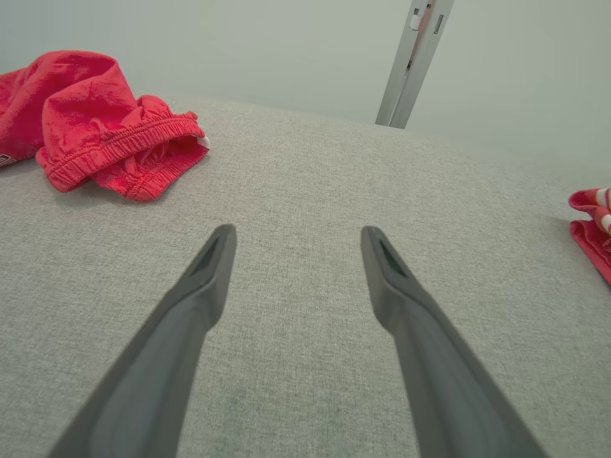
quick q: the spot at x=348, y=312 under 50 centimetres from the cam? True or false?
True.

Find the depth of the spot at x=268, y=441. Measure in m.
0.149 metres.

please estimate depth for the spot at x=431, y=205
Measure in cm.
Around 29.1 centimetres.

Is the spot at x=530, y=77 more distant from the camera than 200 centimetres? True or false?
False.

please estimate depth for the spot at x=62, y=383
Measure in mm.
Approximately 147 millimetres.

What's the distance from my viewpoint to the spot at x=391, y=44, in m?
Its depth is about 0.652 metres.

